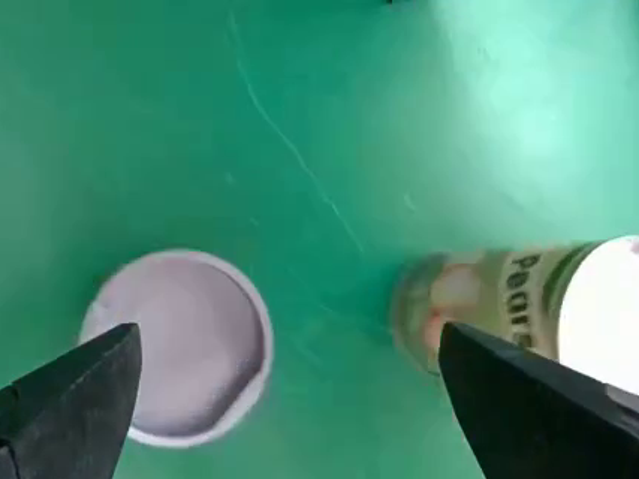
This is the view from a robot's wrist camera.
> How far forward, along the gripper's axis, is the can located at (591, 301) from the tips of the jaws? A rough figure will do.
Roughly 0.06 meters ahead of the tips.
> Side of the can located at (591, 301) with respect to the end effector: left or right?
Confirmed: right.
